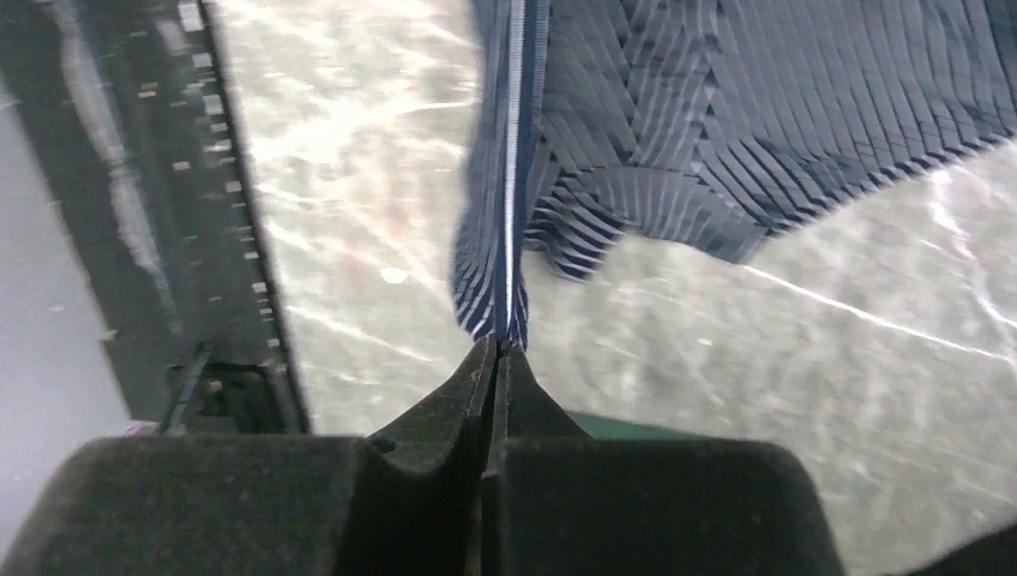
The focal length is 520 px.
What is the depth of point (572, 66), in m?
0.244
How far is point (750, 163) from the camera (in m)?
0.252
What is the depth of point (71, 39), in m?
0.258
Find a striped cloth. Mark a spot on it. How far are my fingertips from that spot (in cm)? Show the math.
Where the fingertips would meet: pixel (497, 351), depth ≈ 14.9 cm
Striped cloth: pixel (732, 113), depth ≈ 24.4 cm
Ahead = object depth - fingertip depth = 24.4 - 14.9 = 9.5 cm
Right of the fingertips ≈ 10.6 cm
Down from the fingertips ≈ -10.0 cm
Straight-line distance = √(ahead² + right² + down²) = √(9.5² + 10.6² + (-10.0)²) = 17.4 cm
